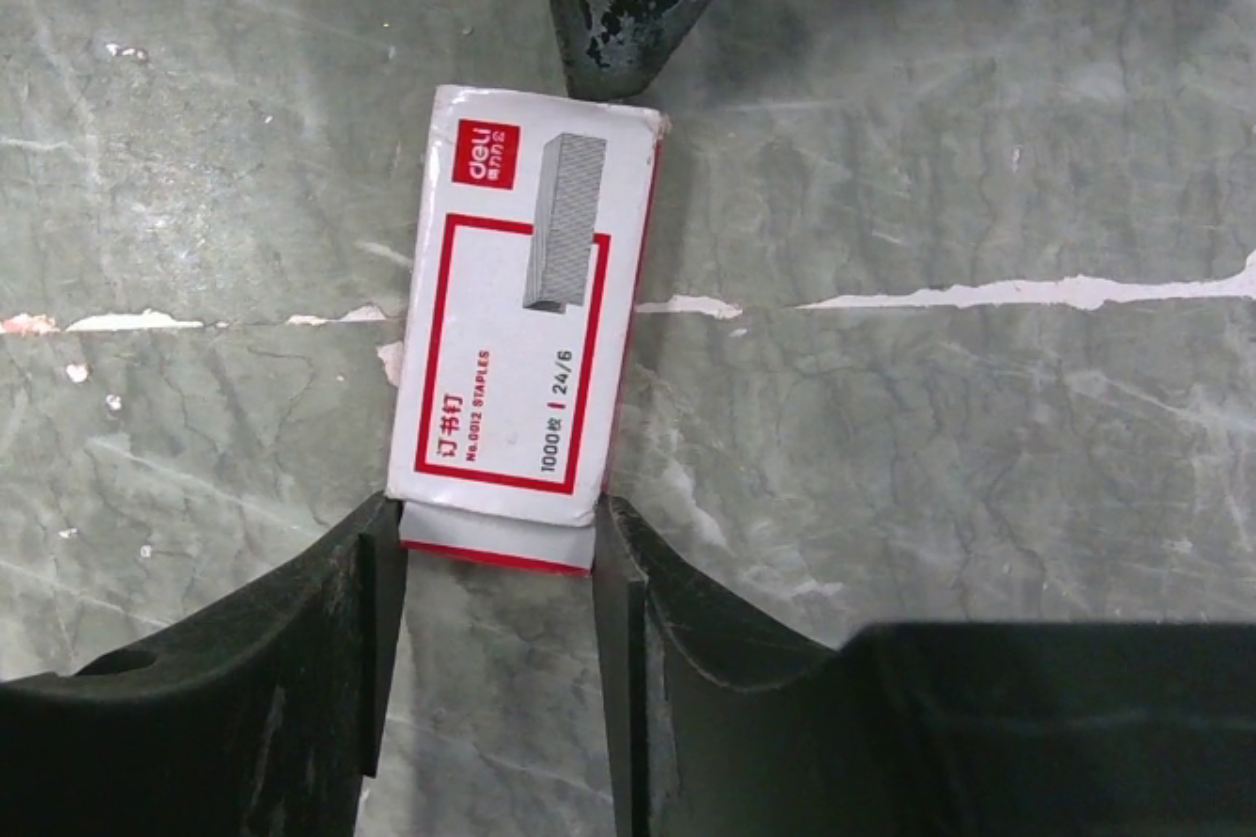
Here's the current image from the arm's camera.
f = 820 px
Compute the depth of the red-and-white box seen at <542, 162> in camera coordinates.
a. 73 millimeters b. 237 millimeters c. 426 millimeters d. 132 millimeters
d.
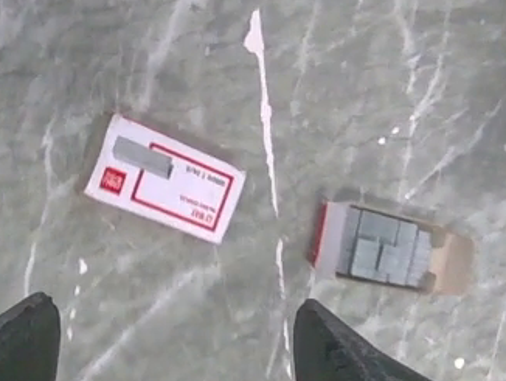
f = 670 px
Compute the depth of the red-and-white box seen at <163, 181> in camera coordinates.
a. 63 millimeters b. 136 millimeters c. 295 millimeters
c.
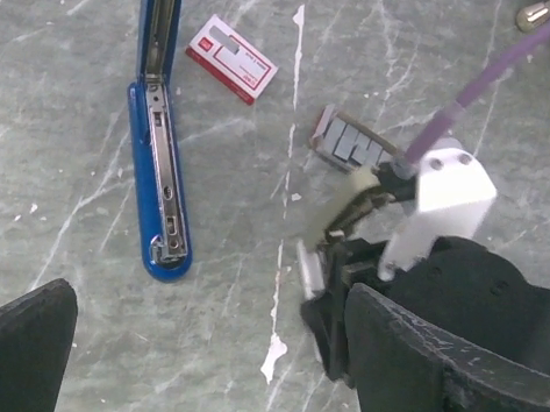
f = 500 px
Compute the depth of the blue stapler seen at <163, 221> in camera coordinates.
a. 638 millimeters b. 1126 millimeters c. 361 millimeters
c.
